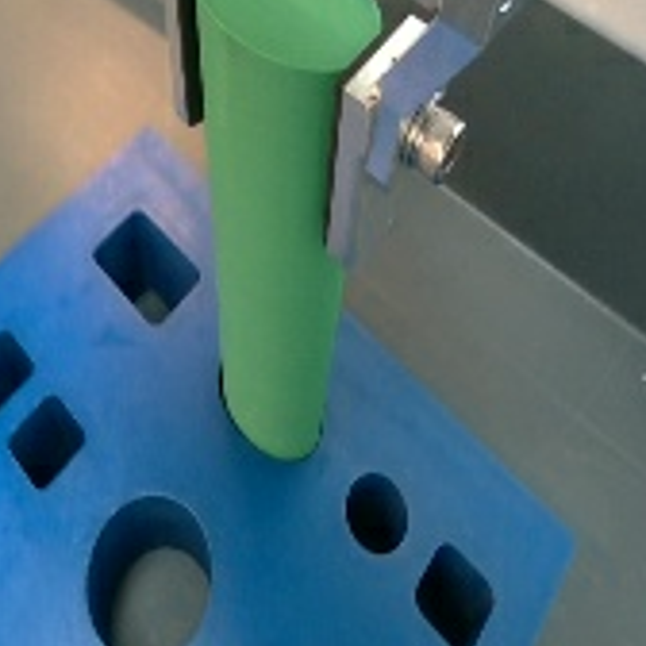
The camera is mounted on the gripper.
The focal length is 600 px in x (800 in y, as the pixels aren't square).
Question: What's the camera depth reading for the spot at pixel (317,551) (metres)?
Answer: 0.217 metres

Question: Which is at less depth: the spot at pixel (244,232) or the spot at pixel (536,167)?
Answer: The spot at pixel (244,232)

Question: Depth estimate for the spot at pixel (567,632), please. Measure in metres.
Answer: 0.269 metres

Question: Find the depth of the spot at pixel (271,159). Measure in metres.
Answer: 0.126 metres

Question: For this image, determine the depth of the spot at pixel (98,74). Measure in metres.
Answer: 0.363 metres

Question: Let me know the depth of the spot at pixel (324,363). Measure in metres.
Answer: 0.186 metres

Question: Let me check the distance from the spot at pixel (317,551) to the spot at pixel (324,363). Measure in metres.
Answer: 0.060 metres

